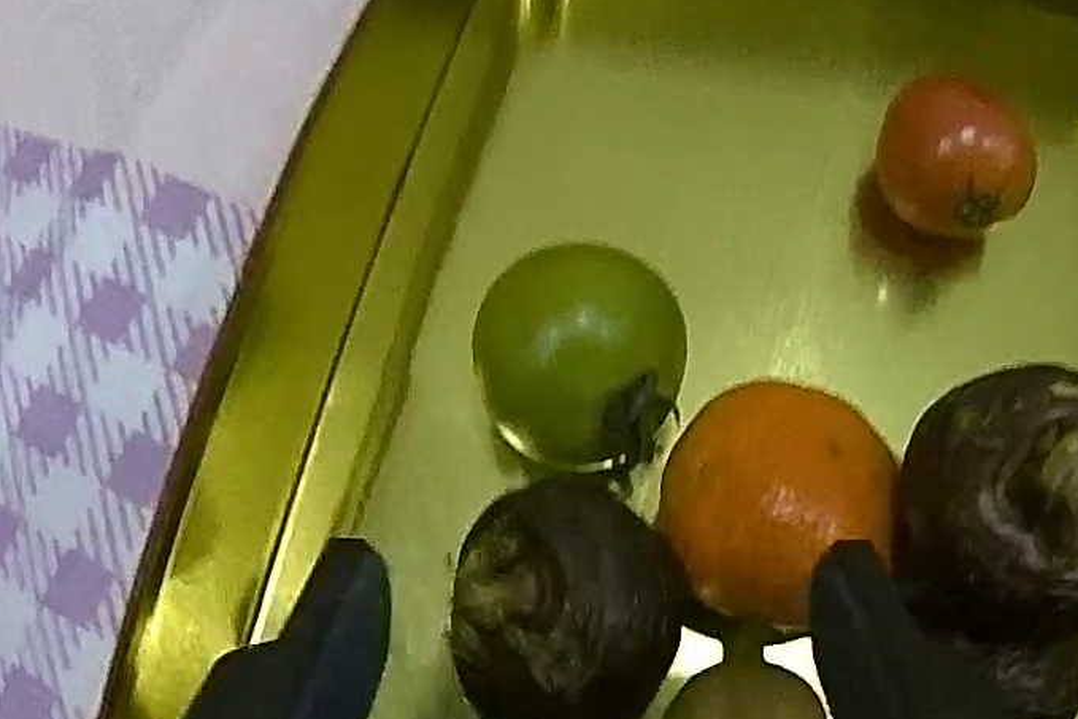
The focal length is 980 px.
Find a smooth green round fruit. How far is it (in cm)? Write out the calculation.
Pixel: (577, 330)
Edge pixels: (473, 355), (685, 355)
Size in the image = 685 − 473 = 212 px
Actual size ≈ 3.3 cm
Distance from the camera = focal length × actual size ÷ size in the image = 980 × 3.3 ÷ 212 = 15.3 cm
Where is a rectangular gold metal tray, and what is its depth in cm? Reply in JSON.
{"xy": [648, 16], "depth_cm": 21.9}
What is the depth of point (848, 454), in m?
0.142
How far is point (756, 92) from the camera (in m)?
0.210
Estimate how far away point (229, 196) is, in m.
0.198
